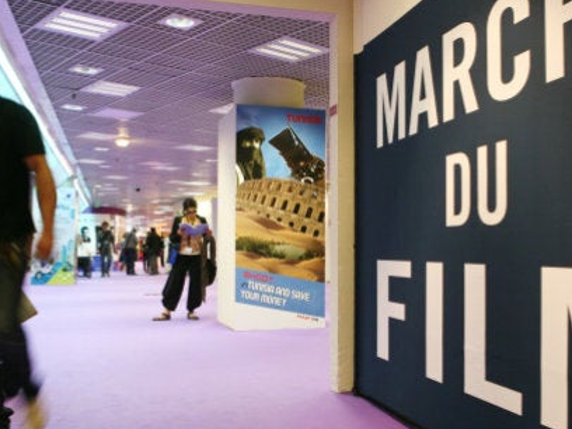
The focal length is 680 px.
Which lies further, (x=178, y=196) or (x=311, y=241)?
(x=178, y=196)

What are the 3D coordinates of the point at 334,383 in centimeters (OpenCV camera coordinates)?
(31, 106, 428)

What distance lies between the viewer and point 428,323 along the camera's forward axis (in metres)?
3.26

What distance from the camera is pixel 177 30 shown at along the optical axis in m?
6.52

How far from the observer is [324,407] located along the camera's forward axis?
3.84 metres

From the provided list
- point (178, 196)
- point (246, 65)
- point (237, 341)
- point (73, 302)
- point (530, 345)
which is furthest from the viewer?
point (178, 196)

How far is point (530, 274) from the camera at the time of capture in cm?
245

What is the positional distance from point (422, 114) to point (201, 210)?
87.4ft

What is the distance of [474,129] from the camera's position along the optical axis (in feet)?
9.28

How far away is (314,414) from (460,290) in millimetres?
1202

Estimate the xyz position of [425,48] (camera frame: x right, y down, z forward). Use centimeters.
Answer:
(68, -81, 331)

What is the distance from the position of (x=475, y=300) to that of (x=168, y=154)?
45.6 feet

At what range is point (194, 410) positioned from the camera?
3739 millimetres

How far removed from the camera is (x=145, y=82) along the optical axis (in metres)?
8.80

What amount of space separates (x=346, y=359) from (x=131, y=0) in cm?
259

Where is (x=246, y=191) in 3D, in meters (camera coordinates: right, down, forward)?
(-0.46, -0.27, 7.81)

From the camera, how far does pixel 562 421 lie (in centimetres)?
224

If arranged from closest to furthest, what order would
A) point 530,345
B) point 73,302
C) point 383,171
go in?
1. point 530,345
2. point 383,171
3. point 73,302

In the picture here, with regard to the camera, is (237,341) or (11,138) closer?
(11,138)

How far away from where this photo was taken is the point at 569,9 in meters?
2.24

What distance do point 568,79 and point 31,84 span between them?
338 inches

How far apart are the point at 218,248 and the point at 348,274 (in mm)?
4538
